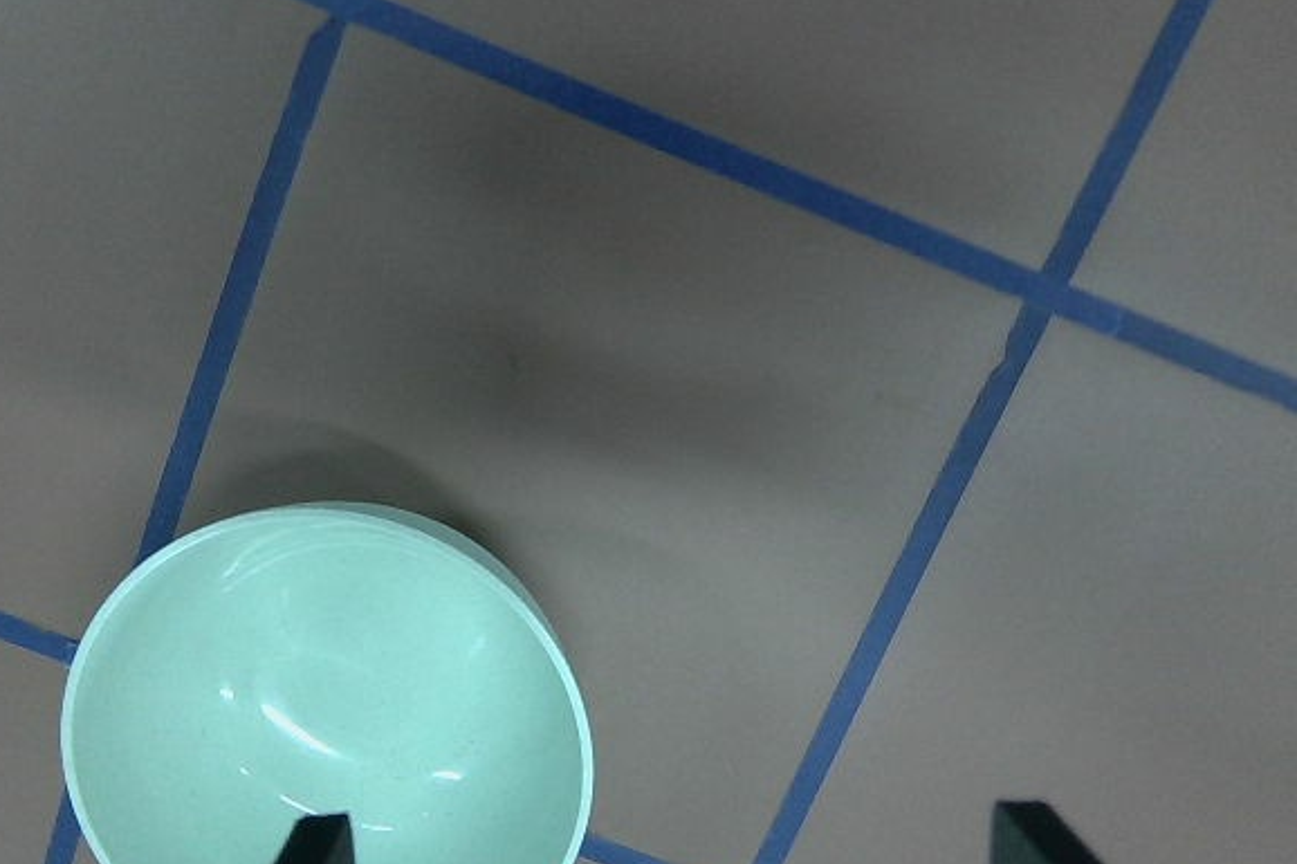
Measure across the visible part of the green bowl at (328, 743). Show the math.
Actual size ≈ 15.1 cm
Edges: (71, 670), (590, 807)
Size in pixels = √((590 − 71)² + (807 − 670)²) = 537 px
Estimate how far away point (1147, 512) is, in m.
0.33
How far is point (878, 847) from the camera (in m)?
0.37
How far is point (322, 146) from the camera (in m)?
0.32
